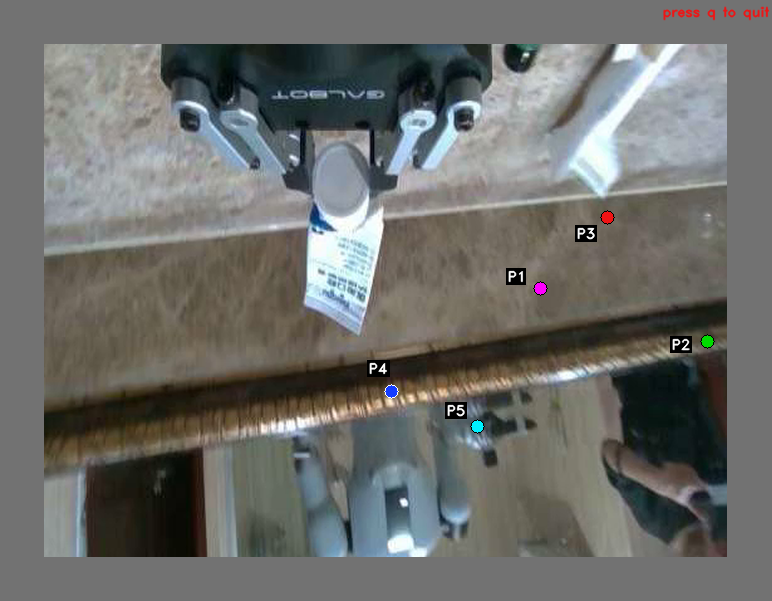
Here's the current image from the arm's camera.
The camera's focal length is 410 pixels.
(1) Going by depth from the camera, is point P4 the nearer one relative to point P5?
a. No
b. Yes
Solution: b
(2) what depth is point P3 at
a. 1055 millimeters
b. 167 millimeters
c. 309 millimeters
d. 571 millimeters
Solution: d
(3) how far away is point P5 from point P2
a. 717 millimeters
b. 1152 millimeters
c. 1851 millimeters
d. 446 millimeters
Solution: a
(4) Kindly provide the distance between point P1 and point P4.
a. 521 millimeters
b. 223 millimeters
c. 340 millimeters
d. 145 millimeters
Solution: b
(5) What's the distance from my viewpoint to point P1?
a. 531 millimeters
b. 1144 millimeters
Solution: a
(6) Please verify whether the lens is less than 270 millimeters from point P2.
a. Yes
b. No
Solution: b
